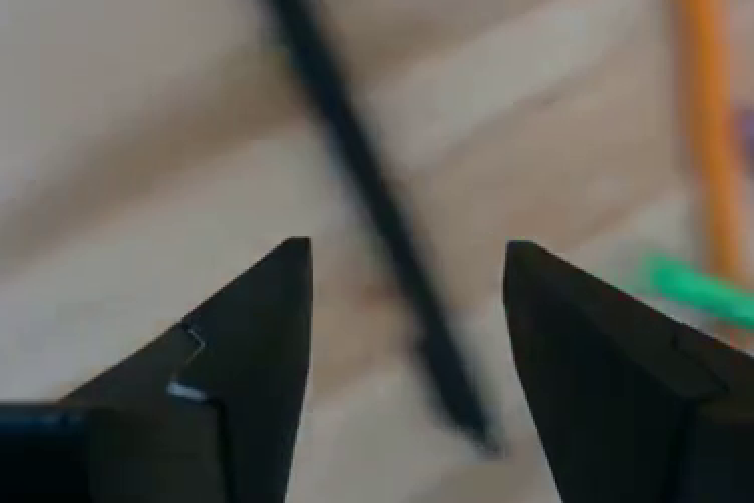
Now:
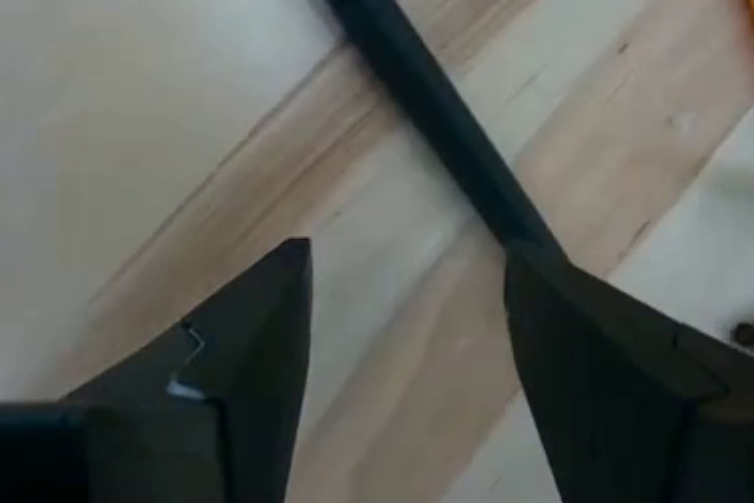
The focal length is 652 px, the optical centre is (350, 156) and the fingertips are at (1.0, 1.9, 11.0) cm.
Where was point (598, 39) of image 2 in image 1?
[527, 87]
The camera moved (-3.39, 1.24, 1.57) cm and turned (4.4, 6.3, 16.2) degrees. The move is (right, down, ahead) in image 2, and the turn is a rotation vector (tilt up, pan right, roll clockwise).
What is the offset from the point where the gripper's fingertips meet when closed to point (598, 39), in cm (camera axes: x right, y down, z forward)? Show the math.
Match in image 1: (527, 87)
Lens distortion: small
Corrected for the turn = (527, 87) rotated by (-4.4, -6.3, -16.2) degrees = (433, 102)
Shift in x = 433 - 598 = -165 px
Pixels from centre = 433 - 350 = 83 px
Depth = (focal length * move right - pixels from centre * move ahead) / shift = (652 * (-3.39) - 83 * 1.57) / (-165) = (-2210.28 - 130.31) / (-165) = -2340.59 / (-165) = 14.2 cm
Right of the camera = (x - centre x) * depth / focal length = (598 - 350) * 14.2 / 652 = 5.4 cm
Down from the camera = (y - centre y) * depth / focal length = (39 - 156) * 14.2 / 652 = -2.5 cm
Offset = (right, down, depth) - fingertips = (5.4, -2.5, 14.2) - (1.0, 1.9, 11.0) = (4.4, -4.4, 3.2) cm
Between the fingers? no
